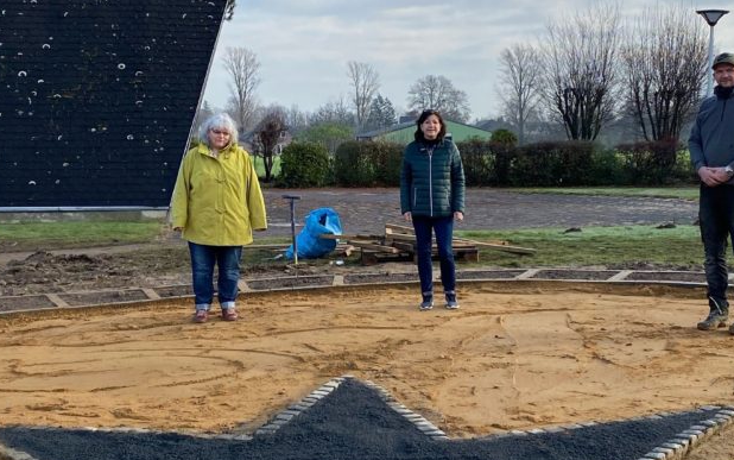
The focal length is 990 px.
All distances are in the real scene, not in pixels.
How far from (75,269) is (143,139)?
7327 mm

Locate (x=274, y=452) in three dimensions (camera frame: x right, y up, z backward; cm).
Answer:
(-42, -100, -448)

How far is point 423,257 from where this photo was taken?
9.23 meters

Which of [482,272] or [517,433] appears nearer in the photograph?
[517,433]

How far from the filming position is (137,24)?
2064cm

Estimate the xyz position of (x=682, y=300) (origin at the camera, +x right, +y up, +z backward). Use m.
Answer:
(3.06, -0.68, -9.78)

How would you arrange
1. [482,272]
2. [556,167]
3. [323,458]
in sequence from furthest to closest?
[556,167]
[482,272]
[323,458]

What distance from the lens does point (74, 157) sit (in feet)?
62.5

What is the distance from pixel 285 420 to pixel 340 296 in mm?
5141

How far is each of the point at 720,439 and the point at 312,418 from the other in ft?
6.87

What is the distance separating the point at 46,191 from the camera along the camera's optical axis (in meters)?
18.6

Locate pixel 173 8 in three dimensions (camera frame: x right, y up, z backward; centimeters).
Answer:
(-412, 472, -2085)

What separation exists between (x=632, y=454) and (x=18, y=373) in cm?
428

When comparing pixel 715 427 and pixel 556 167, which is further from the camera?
pixel 556 167

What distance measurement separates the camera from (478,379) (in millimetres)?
6565

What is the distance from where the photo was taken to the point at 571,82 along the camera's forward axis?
5063 cm

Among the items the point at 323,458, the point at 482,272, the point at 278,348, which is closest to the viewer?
the point at 323,458

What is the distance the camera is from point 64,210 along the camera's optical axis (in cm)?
1836

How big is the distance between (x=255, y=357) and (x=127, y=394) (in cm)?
122

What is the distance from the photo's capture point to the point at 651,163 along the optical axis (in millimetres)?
35745

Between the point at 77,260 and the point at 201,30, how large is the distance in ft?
28.9

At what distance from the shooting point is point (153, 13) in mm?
20789

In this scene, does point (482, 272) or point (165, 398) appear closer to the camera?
point (165, 398)
